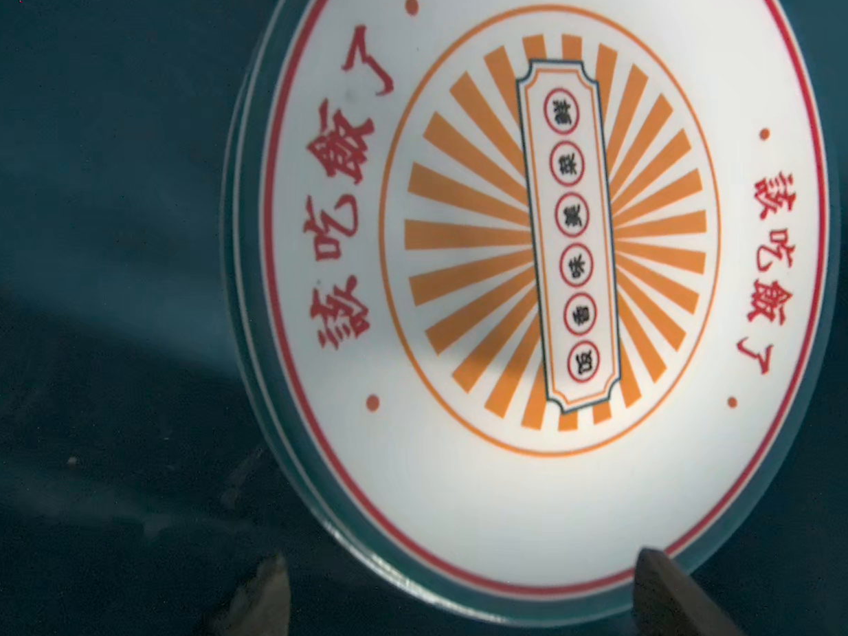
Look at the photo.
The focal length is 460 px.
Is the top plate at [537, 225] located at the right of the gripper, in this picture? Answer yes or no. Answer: Yes.
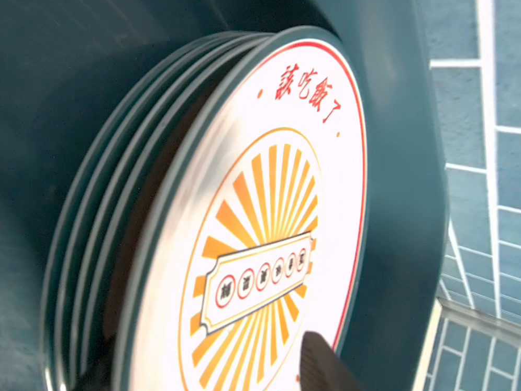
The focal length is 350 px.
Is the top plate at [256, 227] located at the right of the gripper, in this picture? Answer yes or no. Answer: Yes.
